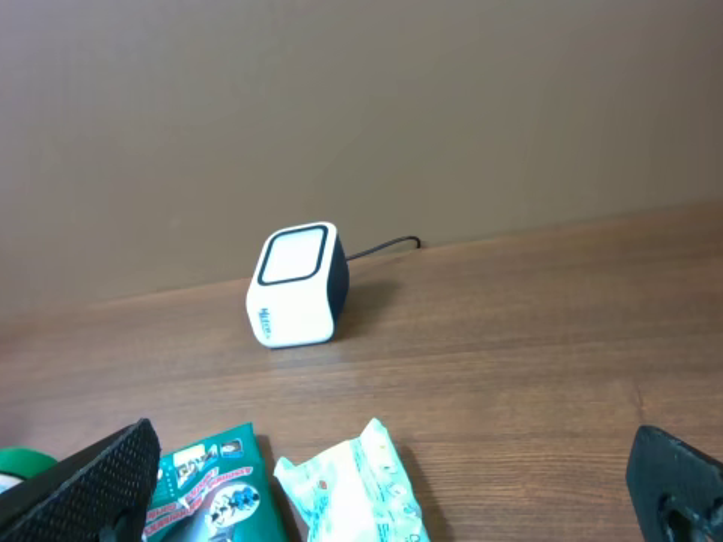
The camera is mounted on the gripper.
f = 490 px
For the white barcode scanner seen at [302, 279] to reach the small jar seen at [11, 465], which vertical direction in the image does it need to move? down
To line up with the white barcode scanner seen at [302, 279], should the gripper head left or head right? left
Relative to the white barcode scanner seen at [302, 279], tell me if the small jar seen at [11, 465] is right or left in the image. left
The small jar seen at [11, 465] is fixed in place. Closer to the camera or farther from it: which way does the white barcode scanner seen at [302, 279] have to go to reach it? closer
